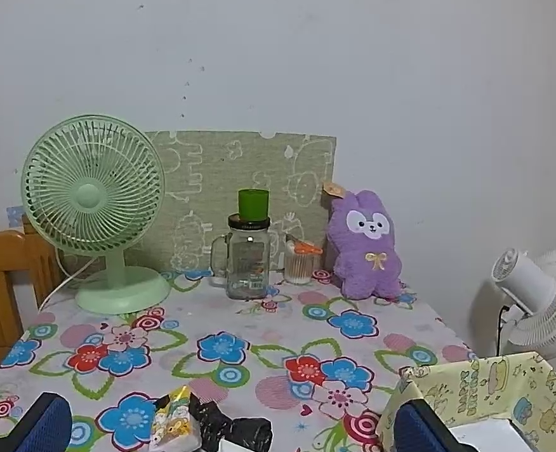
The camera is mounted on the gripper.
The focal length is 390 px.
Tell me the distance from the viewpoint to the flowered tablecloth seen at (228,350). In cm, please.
51.9 cm
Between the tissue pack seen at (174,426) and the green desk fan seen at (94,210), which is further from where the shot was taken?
the green desk fan
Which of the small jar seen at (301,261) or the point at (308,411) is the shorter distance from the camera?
the point at (308,411)
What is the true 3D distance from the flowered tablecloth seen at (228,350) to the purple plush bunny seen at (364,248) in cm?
32.7 cm
